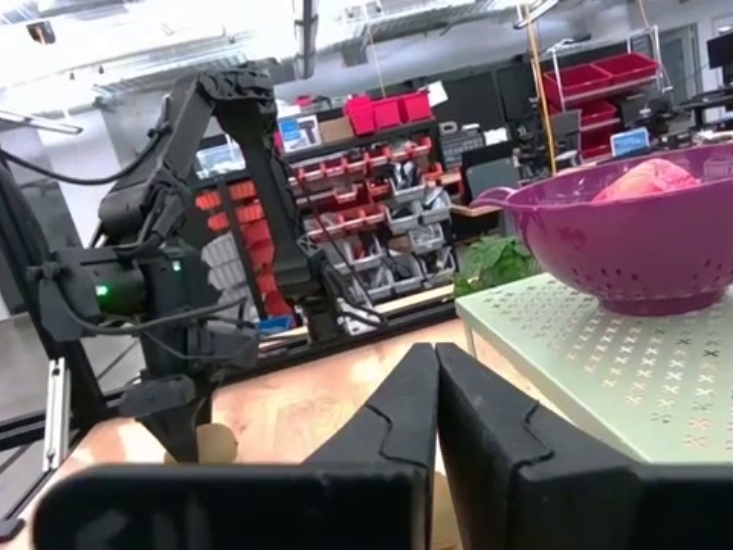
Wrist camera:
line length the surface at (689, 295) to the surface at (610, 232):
0.2 feet
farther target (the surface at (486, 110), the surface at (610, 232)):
The surface at (486, 110)
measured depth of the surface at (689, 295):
0.8 feet
